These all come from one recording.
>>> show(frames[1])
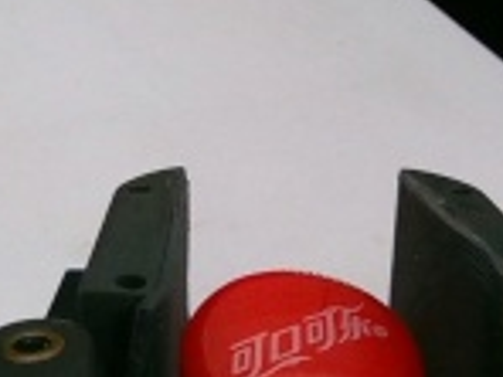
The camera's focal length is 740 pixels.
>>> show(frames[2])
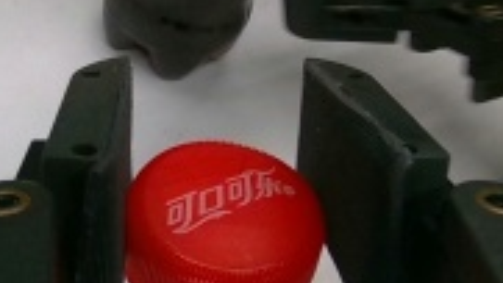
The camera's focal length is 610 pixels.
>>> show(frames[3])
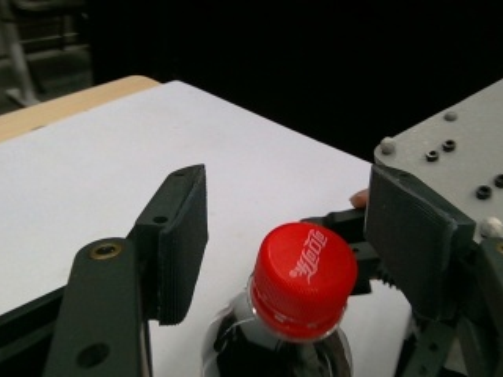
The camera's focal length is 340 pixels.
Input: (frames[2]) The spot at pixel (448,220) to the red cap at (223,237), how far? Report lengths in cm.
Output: 3.1 centimeters
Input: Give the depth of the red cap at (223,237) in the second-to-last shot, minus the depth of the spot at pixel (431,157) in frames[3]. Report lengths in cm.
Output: -3.6 centimeters
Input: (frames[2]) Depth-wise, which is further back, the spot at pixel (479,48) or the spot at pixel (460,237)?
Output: The spot at pixel (479,48)
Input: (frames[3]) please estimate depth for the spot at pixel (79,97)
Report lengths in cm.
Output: 55.5 centimeters
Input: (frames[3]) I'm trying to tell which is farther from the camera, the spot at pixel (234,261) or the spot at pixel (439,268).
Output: The spot at pixel (234,261)
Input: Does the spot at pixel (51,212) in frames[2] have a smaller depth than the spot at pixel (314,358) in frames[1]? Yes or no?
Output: Yes
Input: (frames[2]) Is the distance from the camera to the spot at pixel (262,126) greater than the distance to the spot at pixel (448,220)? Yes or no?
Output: Yes
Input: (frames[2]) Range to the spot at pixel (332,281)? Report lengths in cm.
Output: 23.0 centimeters
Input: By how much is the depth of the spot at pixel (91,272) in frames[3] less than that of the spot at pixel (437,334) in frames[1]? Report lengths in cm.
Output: 3.1 centimeters
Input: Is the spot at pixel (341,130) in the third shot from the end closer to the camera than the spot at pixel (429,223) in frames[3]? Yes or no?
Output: No
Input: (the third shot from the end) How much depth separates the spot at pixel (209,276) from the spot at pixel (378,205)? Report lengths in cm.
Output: 7.2 centimeters
